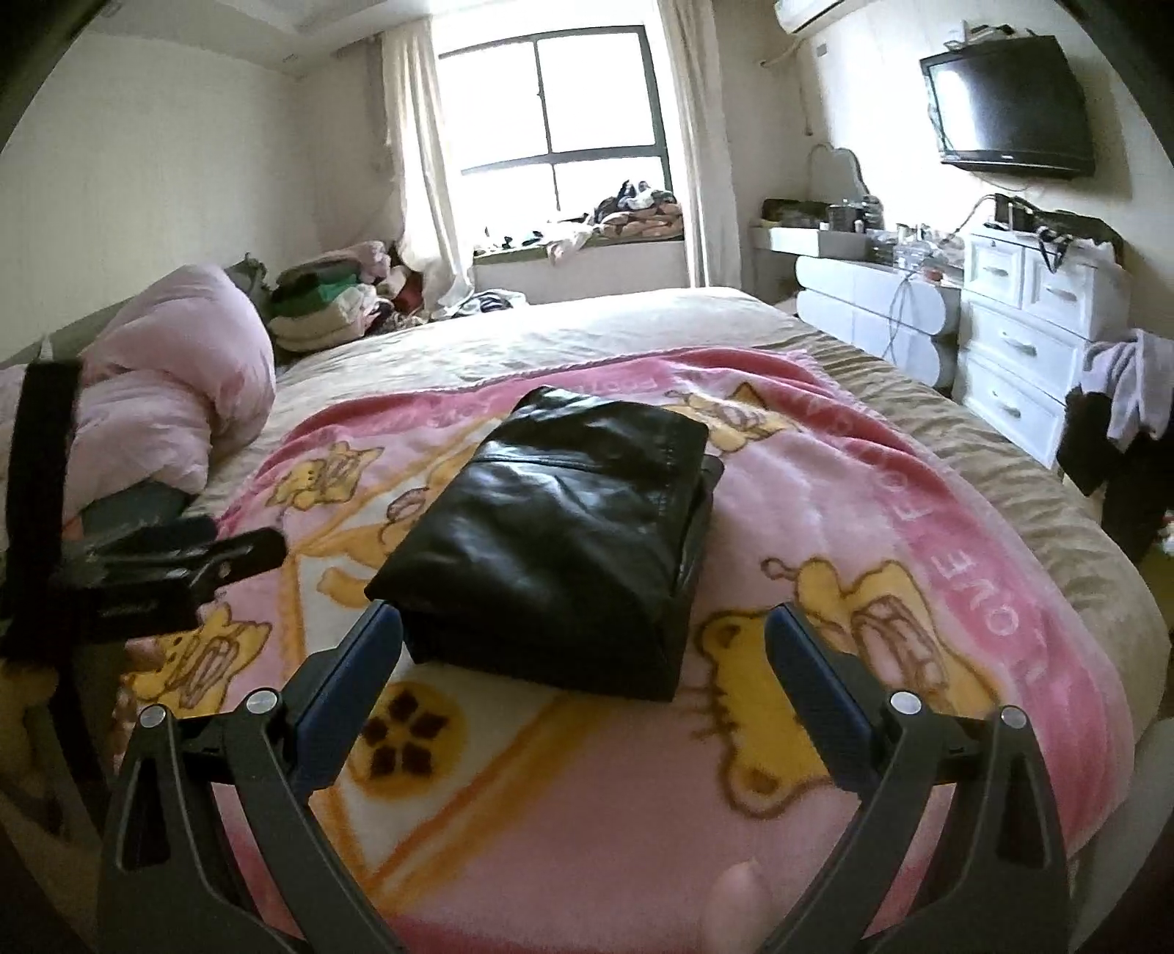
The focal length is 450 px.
Input: Tell me how far into the scene the windowsill at column 581, row 246 sits, measured from the camera. Reply in plain English.
Output: The distance between the lens and the windowsill at column 581, row 246 is 2625 millimetres.
Input: is the black leather garment at column 558, row 536 thinner than 500 millimetres across
Return a boolean.
Output: True
Input: which one closer to camera, the pink blanket at column 844, row 514 or the black leather garment at column 558, row 536? Reply in plain English.
Output: Between the pink blanket at column 844, row 514 and the black leather garment at column 558, row 536, the one more in the foreground is the black leather garment.
